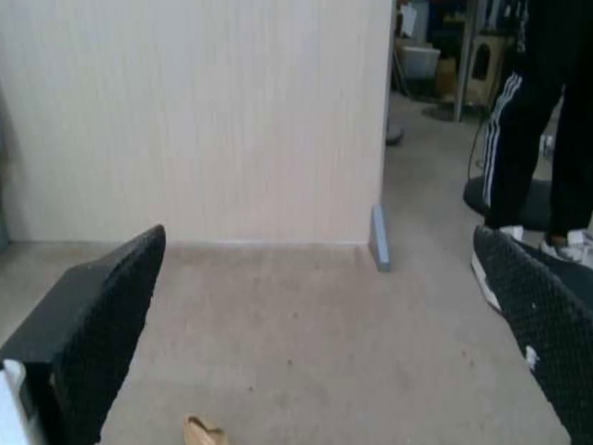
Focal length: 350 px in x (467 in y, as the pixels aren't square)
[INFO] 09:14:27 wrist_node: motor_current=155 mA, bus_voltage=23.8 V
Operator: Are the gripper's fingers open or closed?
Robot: The gripper's fingers are wide open.
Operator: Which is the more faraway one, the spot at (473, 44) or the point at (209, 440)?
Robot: The spot at (473, 44).
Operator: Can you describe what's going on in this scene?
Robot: Two dark gripper fingers reach in over a dull greyish floor, with a small tan object near the bottom edge. A pale upright panel stands behind them. On the right, someone in dark trousers with white stripes is standing, and there is a cluttered area in the background.
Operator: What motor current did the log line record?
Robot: The log line recorded a motor current of 155 mA.
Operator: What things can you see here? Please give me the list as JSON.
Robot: ["two dark gripper fingers", "pale upright panel", "grey panel foot", "small tan object on the floor", "person's legs in dark striped trousers", "light-coloured shoes", "dark round base", "background clutter"]
